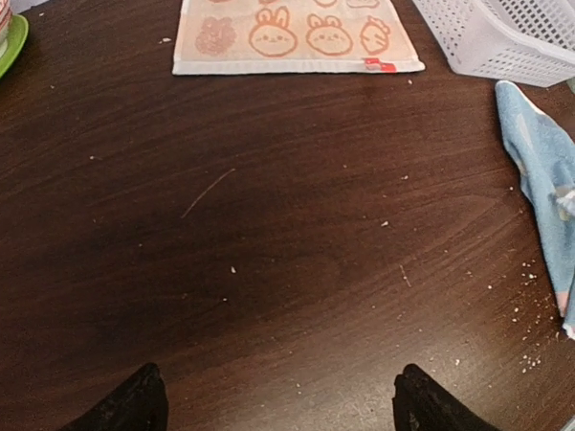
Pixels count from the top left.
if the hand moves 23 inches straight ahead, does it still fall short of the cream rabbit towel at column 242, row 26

no

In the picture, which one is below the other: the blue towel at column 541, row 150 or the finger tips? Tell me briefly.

The finger tips appear below the blue towel at column 541, row 150 in the picture.

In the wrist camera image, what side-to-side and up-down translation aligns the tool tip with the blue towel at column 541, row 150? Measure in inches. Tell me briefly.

Move 12.1 inches to the right and 1.6 inches up.

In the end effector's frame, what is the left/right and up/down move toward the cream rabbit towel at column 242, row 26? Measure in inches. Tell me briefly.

It's 1.5 inches to the left and 5.7 inches up.

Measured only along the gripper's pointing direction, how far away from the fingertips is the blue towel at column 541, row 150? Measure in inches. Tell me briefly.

Roughly 9.1 inches.

